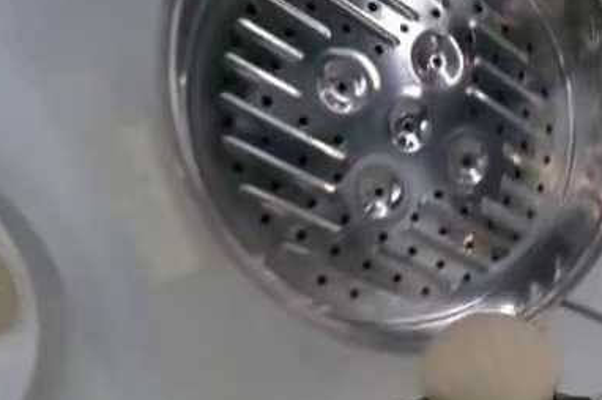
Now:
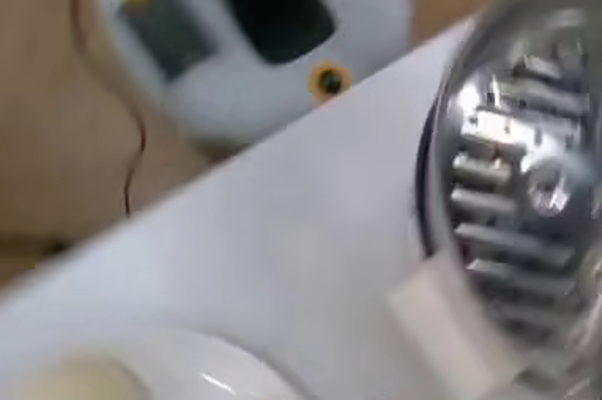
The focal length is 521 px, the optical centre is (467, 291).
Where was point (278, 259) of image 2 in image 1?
[27, 76]
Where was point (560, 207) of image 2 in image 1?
[351, 108]
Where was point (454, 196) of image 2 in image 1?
[228, 55]
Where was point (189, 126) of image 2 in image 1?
out of view
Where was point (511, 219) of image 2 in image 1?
[291, 104]
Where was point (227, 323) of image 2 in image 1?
out of view
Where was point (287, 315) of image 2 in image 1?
[27, 147]
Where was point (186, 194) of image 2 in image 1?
out of view
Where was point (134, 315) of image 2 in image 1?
out of view
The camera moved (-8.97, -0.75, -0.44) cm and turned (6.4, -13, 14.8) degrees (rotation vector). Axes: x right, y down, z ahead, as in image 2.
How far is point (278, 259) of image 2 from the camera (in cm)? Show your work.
Same point in image 1: (27, 76)
Lens distortion: too large to triangulate
Depth ≈ 47.9 cm
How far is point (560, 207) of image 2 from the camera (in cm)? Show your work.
Same point in image 1: (351, 108)
Lens distortion: small
With the camera's turn undone = (351, 108) rotated by (-6.4, 13, -14.8) degrees = (439, 194)
Shift in x = 439 - 560 = -121 px
Pixels from centre = 439 - 467 = -28 px
Depth = (focal length * move right - pixels from centre * move ahead) / shift = (521 * (-8.97) - (-28) * (-0.44)) / (-121) = (-4673.37 - 12.32) / (-121) = -4685.69 / (-121) = 38.7 cm
